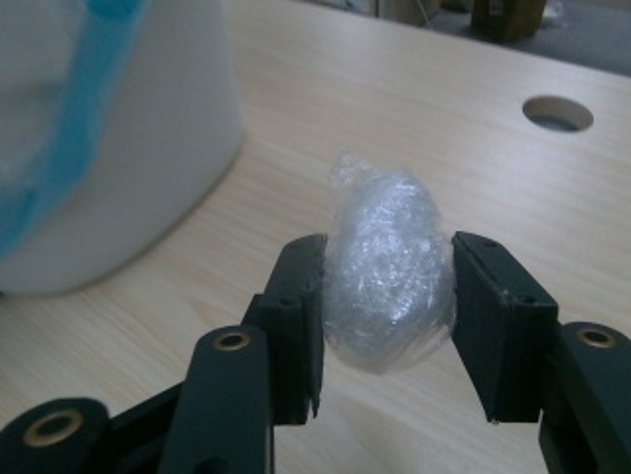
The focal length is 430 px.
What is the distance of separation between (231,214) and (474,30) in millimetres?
1863

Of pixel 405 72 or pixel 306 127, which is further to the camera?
pixel 405 72

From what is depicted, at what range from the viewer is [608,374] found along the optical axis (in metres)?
0.057

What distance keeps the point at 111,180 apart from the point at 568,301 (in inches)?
8.53

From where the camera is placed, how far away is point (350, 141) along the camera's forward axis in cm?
28.6

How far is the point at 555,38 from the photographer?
5.460ft

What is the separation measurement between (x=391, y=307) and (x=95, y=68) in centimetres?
14.0

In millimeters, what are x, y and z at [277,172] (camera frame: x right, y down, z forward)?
(-23, -40, 269)

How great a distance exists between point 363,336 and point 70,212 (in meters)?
0.153

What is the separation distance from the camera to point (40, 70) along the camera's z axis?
14.7 centimetres

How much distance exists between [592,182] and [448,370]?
0.523 ft

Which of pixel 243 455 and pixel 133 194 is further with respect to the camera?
pixel 133 194

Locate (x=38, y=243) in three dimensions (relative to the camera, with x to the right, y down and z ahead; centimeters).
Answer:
(-11.7, 0.3, 19.1)

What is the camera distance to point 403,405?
169mm

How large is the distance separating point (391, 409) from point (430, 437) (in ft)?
0.059

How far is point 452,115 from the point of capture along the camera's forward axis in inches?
11.81

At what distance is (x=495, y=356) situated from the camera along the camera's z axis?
75mm

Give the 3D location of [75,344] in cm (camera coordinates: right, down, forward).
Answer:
(-10.7, 4.8, 20.0)

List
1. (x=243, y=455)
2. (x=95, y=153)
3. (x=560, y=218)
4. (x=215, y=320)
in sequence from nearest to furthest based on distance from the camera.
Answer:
(x=243, y=455)
(x=95, y=153)
(x=215, y=320)
(x=560, y=218)

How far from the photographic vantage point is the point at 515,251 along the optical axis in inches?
8.47

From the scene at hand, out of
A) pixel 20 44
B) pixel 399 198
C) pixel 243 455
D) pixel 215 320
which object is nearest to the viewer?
pixel 243 455

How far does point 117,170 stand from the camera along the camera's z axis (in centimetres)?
19.6

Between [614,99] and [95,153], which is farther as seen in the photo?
[614,99]
